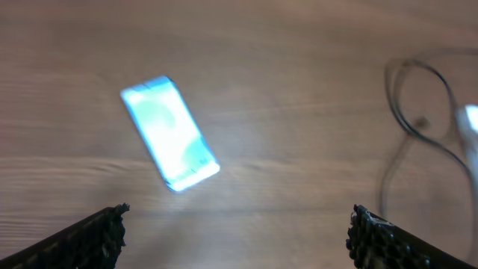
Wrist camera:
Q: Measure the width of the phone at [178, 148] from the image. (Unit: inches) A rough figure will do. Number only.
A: 3
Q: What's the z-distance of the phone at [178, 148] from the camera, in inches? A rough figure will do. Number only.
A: 14
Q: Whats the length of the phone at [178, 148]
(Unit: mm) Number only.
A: 165
